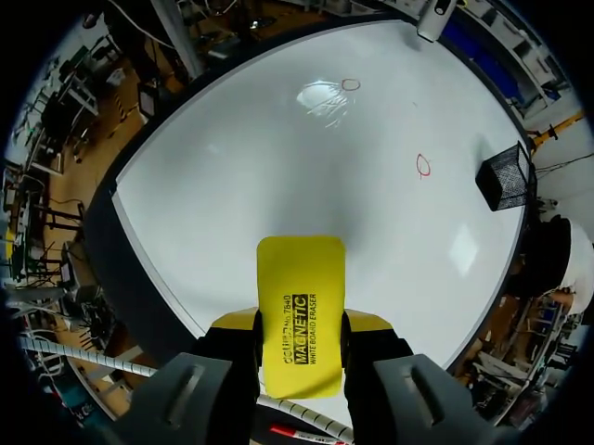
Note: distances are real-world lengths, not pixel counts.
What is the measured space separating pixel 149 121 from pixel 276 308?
0.344 metres

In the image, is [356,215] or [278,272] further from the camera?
[356,215]

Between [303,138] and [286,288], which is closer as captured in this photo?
[286,288]

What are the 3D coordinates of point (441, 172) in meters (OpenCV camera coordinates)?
(0.196, -0.076, 0.217)

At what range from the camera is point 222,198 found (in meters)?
0.204

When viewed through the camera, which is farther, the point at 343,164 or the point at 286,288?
the point at 343,164

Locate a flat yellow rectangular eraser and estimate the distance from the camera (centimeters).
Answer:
(301, 278), 9.5 centimeters

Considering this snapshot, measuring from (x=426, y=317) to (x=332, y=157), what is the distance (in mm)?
235

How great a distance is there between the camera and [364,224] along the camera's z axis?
0.205 metres

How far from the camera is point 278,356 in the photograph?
3.42 inches

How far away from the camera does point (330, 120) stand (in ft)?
0.715

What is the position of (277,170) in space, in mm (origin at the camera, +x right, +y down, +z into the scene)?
(-26, -63, 209)

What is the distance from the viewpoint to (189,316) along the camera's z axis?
0.617ft

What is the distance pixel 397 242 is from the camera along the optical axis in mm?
205

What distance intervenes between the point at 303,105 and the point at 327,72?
85 mm

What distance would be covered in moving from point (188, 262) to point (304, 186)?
0.517 feet

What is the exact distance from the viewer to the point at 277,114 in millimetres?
217

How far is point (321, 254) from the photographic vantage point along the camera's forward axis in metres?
0.097
